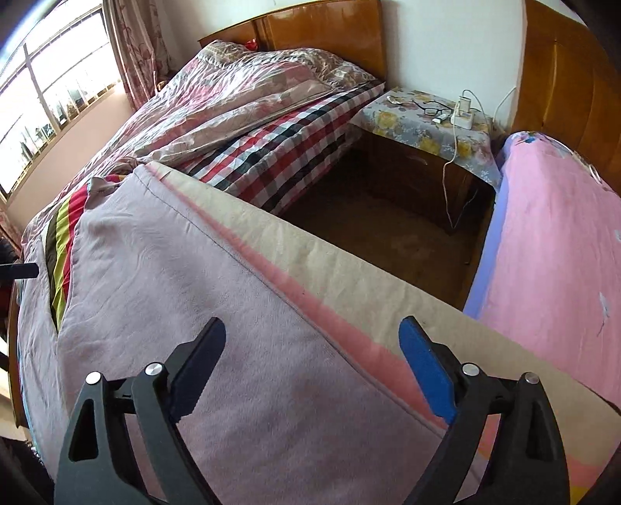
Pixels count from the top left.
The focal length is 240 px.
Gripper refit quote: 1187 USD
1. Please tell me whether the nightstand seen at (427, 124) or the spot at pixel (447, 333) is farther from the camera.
The nightstand seen at (427, 124).
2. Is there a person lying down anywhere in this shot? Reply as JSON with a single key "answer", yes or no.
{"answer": "no"}
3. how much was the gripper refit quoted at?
1187 USD
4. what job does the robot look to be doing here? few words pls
handling or spreading a blanket
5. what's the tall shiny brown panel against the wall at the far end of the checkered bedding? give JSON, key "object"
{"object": "wooden headboard"}
